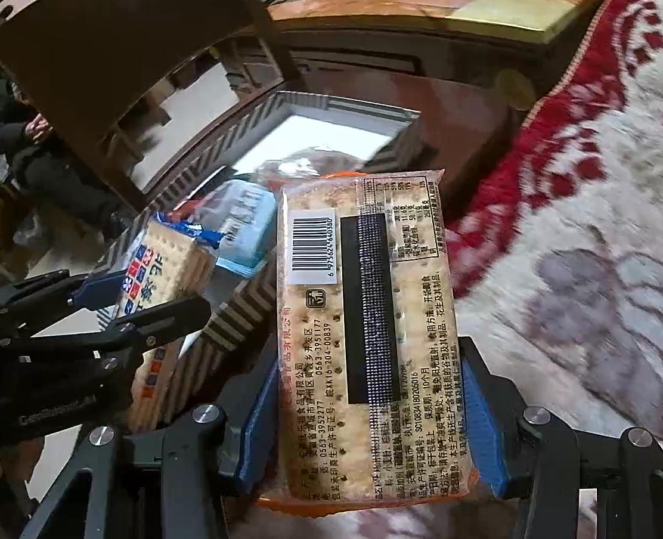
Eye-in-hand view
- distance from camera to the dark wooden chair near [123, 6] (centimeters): 34.7
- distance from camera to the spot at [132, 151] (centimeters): 170.5
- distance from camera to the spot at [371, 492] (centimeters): 8.7
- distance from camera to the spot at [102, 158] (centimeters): 43.0
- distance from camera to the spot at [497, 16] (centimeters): 41.0
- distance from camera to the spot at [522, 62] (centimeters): 44.0
